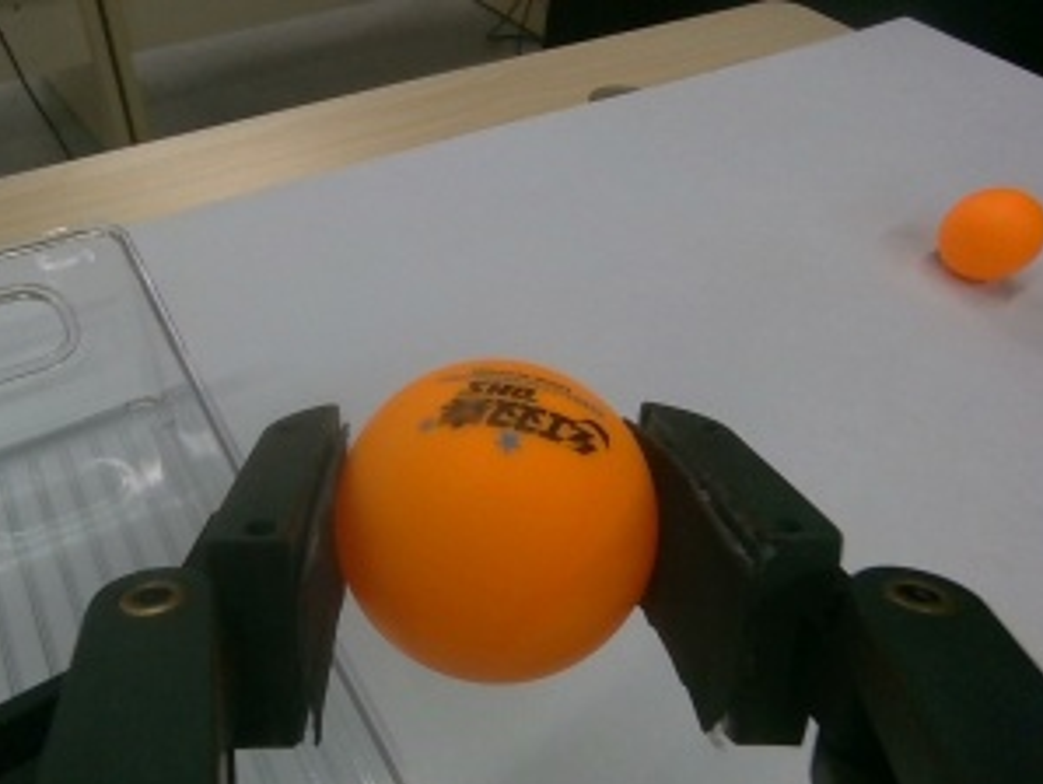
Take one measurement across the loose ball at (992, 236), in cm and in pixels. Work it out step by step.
Physical size: about 4.0 cm
Endpoints: (992, 190), (992, 281)
Apparent size = 281 - 190 = 91 px
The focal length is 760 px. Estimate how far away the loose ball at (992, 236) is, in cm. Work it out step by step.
Distance = focal length * physical size / apparent size = 760 * 4.0 / 91 = 33.4 cm
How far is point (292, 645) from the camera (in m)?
0.069
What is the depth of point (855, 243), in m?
0.364
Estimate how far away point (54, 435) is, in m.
0.262
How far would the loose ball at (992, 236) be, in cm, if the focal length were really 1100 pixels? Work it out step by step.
Distance = focal length * physical size / apparent size = 1100 * 4.0 / 91 = 48.4 cm
